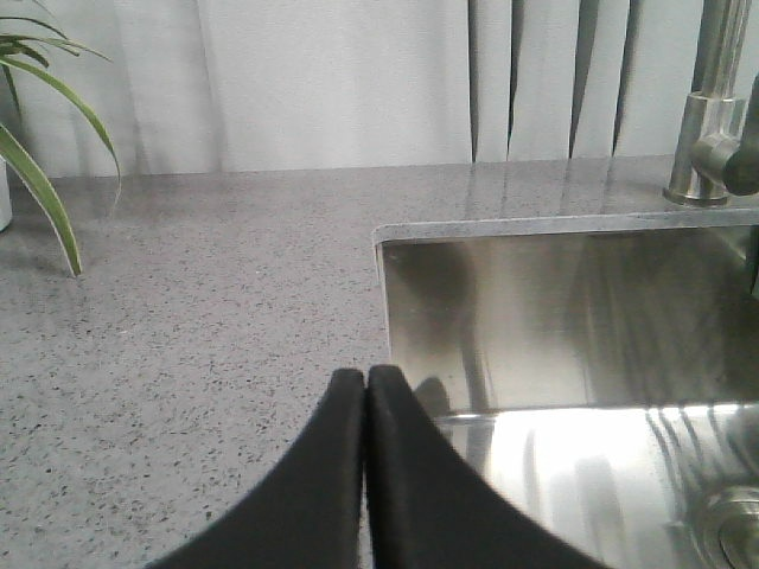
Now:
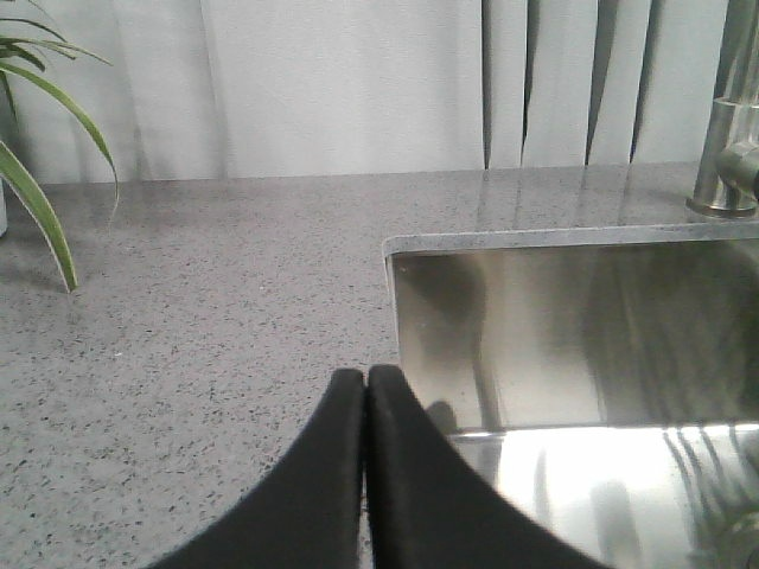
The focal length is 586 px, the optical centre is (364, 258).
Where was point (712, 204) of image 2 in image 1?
[686, 193]
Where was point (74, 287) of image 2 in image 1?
[79, 272]
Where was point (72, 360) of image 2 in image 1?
[80, 338]
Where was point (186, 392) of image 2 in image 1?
[188, 365]
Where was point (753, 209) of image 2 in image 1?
[725, 198]
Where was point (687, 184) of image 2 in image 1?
[664, 175]
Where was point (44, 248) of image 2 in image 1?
[49, 237]
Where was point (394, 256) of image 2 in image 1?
[384, 244]
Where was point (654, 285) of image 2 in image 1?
[632, 271]
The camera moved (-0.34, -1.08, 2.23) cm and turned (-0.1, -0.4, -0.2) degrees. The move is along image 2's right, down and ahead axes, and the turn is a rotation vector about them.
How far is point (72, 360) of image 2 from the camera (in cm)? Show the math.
Same point in image 1: (80, 338)
Lens distortion: small
Without the rotation = (80, 338) rotated by (0.1, 0.4, 0.2) degrees = (85, 336)
Shift in y = 336 - 360 = -24 px
Pixels from centre = 336 - 258 = 78 px
Depth = (focal length * move down - pixels from centre * move ahead) / shift = (586 * (-1.08) - 78 * 2.23) / (-24) = (-632.88 - 173.94) / (-24) = -806.82 / (-24) = 33.6 cm
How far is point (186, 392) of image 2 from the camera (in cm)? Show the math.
Same point in image 1: (188, 365)
Lens distortion: small
Without the rotation = (188, 365) rotated by (0.1, 0.4, 0.2) degrees = (192, 363)
Shift in y = 363 - 392 = -29 px
Pixels from centre = 363 - 258 = 105 px
Depth = (focal length * move down - pixels from centre * move ahead) / shift = (586 * (-1.08) - 105 * 2.23) / (-29) = (-632.88 - 234.15) / (-29) = -867.03 / (-29) = 29.9 cm
